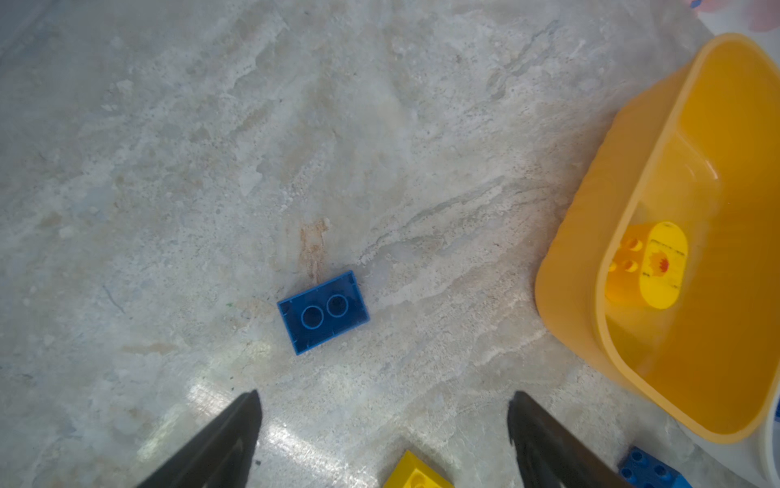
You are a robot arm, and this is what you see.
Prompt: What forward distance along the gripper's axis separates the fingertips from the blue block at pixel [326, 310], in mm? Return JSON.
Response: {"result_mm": 75}

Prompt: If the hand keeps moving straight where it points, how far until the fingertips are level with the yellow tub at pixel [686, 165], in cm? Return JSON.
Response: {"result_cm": 19.8}

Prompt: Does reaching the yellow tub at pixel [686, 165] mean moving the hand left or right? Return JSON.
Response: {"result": "right"}

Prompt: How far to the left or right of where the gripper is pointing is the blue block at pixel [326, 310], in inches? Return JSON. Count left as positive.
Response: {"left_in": 1.3}

